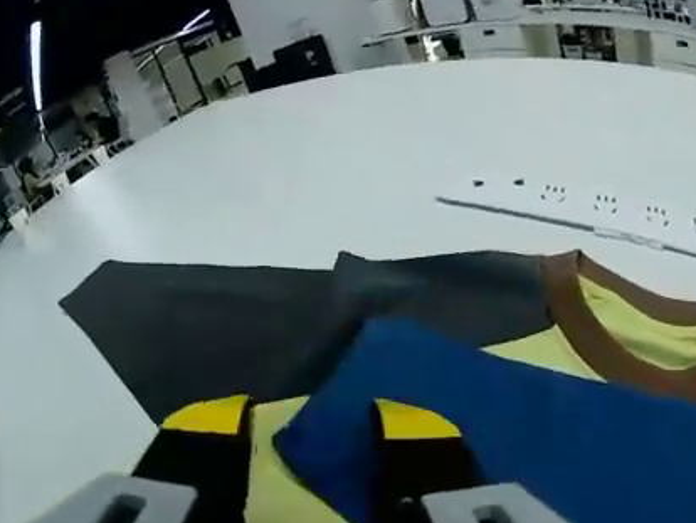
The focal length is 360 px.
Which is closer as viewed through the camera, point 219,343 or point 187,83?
point 219,343

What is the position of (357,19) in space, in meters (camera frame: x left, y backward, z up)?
(-0.124, -2.249, 1.831)

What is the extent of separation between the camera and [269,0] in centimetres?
212.1

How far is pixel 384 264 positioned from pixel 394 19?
2.282m

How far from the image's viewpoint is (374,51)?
2306 mm

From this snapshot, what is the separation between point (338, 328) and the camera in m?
0.181

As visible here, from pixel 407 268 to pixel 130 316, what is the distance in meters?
0.219

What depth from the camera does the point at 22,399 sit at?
18.6cm

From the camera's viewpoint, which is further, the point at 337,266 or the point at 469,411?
the point at 337,266

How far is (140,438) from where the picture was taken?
0.155m

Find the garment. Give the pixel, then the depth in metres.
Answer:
(538, 444), 0.108 metres

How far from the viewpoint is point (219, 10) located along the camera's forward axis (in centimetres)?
253.9

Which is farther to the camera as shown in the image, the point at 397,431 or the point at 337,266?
the point at 337,266

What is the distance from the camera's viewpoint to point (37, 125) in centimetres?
370.0

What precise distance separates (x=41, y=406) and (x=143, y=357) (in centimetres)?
11.0

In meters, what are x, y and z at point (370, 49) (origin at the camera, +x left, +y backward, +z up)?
(-0.209, -2.293, 1.557)

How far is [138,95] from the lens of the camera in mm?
4669

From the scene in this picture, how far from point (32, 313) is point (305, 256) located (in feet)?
1.171
